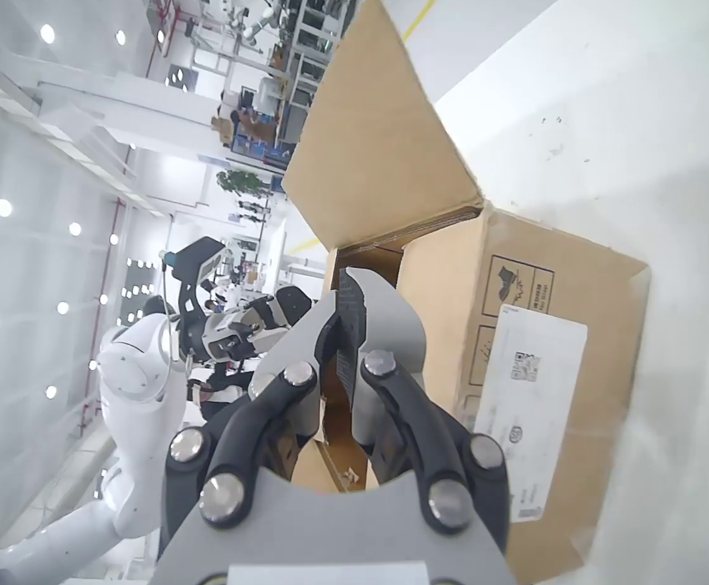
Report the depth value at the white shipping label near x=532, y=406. 172 mm.
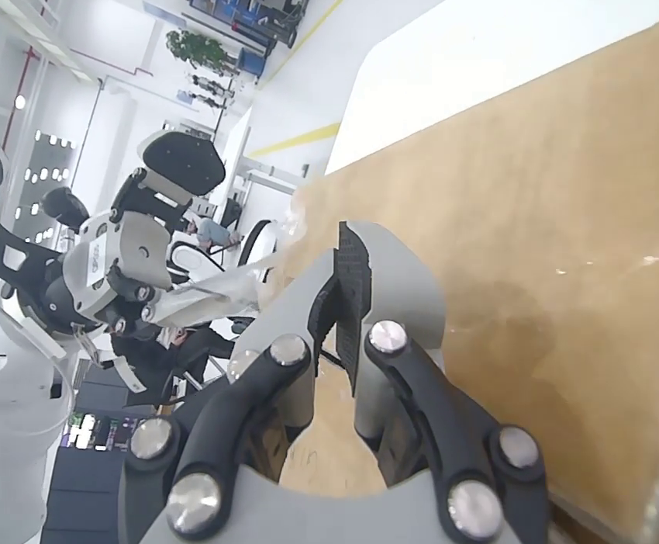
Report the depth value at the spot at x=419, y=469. 72 mm.
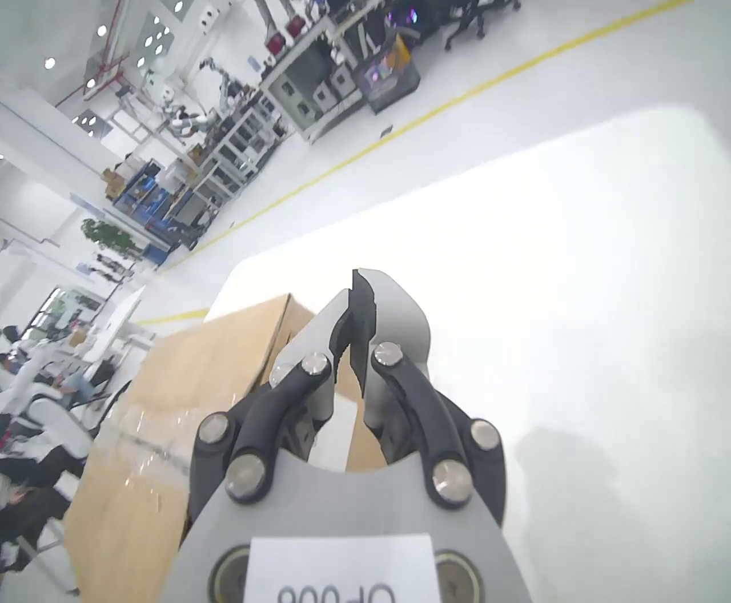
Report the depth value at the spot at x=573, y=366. 201 mm.
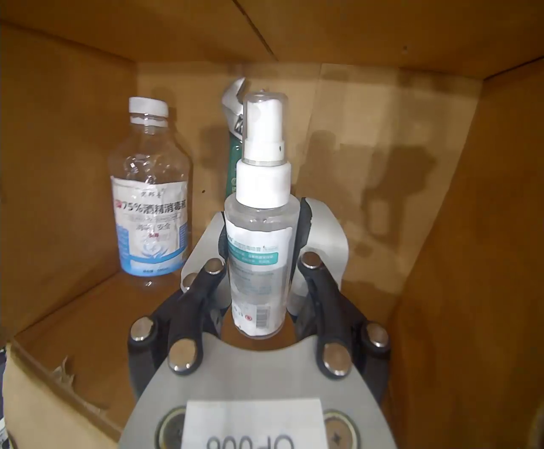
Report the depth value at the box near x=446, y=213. 139 mm.
